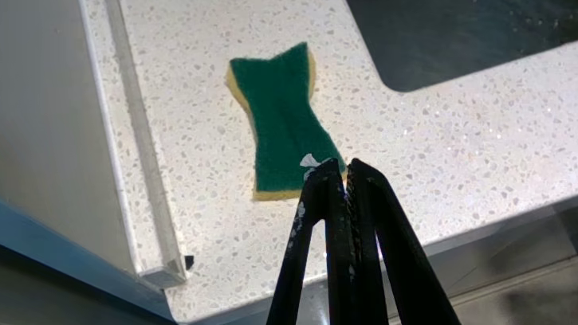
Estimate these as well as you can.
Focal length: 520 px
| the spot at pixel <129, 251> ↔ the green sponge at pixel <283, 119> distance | 4.9 inches |
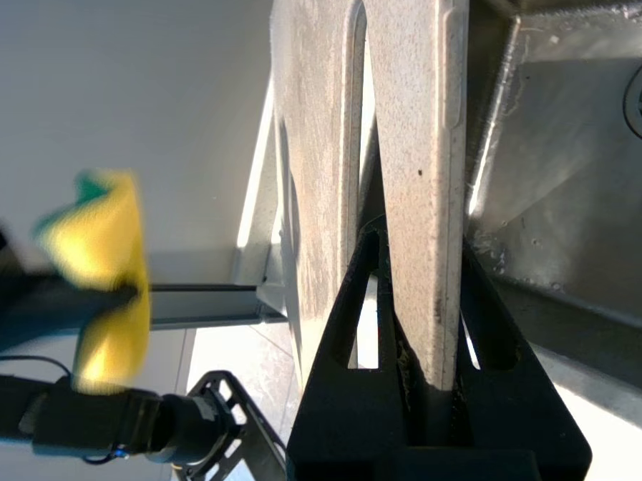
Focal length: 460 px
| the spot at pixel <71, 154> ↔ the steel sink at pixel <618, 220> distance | 25.4 inches |
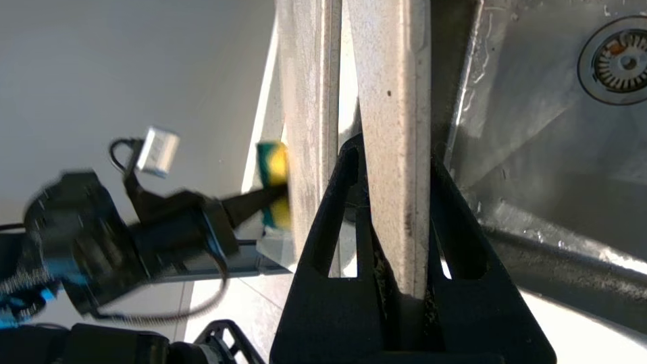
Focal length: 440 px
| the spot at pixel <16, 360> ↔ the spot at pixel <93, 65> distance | 13.9 inches |
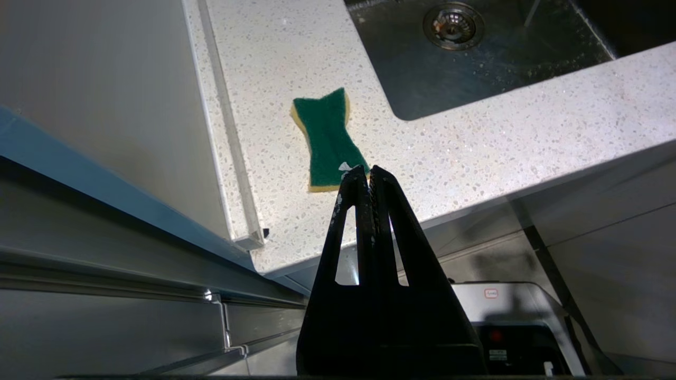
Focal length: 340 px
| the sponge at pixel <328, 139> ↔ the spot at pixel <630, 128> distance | 11.4 inches |
